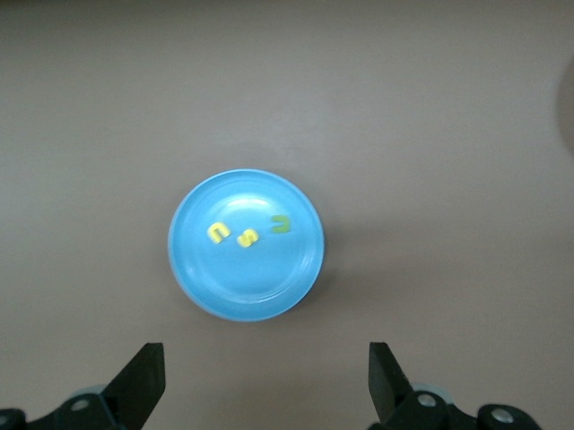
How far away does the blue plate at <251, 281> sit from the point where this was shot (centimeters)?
46.5 cm
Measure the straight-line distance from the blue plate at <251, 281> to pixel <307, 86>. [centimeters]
26.5 cm
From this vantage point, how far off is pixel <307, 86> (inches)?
17.5 in
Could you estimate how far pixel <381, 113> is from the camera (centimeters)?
44.7 cm
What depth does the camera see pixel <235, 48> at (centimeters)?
43.9 cm
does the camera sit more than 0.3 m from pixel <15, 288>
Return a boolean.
true
